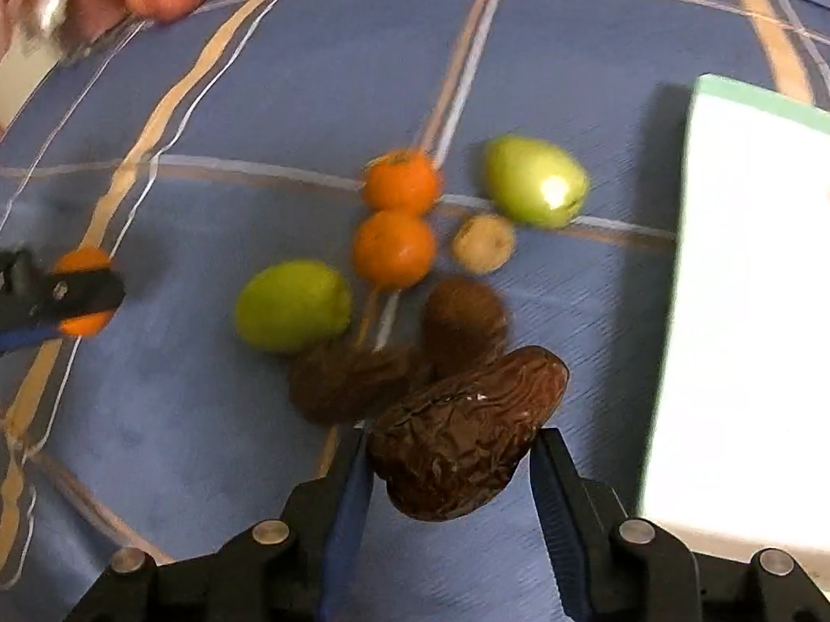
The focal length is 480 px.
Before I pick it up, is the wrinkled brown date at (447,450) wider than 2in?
no

